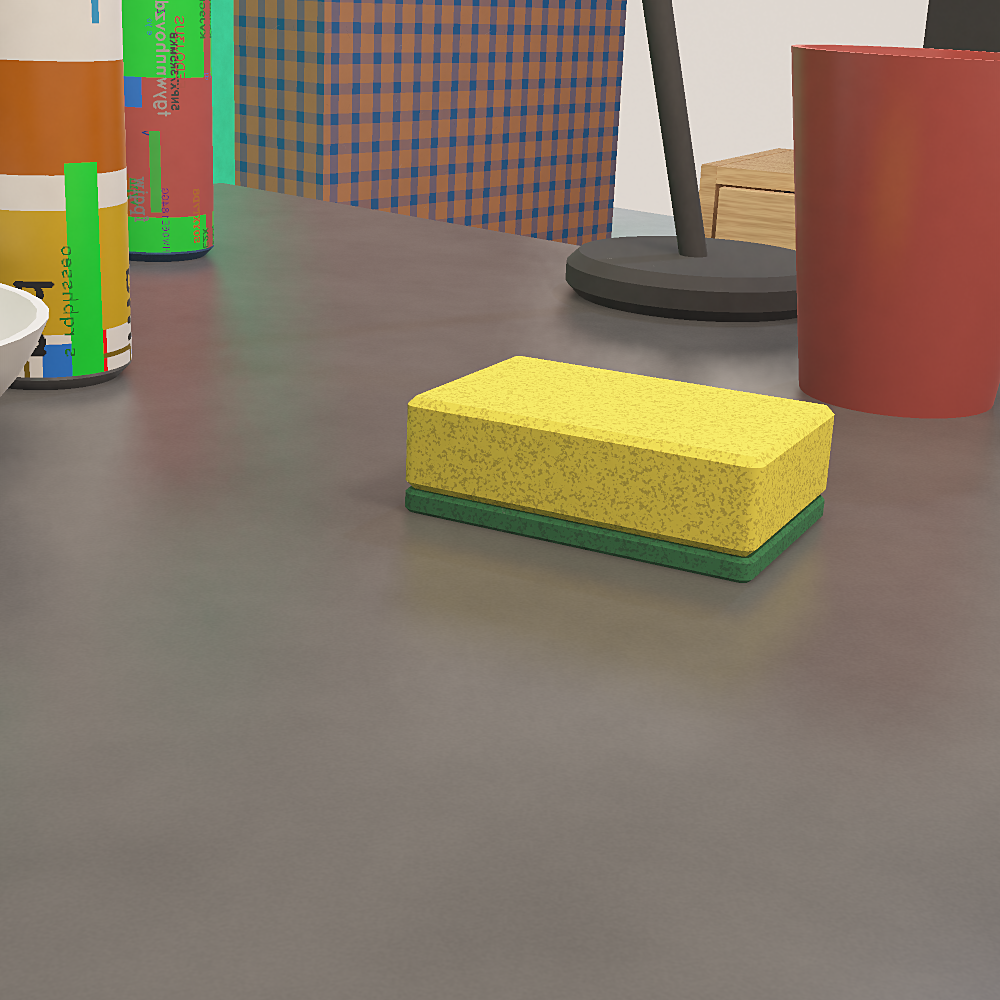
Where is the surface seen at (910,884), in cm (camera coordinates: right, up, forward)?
(6.2, -5.8, 23.7)

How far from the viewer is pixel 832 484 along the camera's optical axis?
429 millimetres

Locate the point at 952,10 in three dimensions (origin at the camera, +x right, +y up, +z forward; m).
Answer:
(0.534, 0.578, 1.863)

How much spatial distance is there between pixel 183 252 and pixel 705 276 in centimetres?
23.7

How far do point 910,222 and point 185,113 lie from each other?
1.135 feet

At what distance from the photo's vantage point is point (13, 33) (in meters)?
0.449

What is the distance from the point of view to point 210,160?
70.9 cm

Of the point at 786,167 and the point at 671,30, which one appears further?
the point at 786,167

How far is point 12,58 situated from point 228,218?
0.386 m

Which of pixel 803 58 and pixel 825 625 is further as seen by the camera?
pixel 803 58

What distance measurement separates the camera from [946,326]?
0.488m

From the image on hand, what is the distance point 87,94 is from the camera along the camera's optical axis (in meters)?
0.464

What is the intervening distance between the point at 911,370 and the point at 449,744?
0.273 m

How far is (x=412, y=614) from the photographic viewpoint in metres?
0.329

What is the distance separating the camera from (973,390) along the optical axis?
502 mm

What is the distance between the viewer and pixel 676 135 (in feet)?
2.150

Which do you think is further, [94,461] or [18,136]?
[18,136]
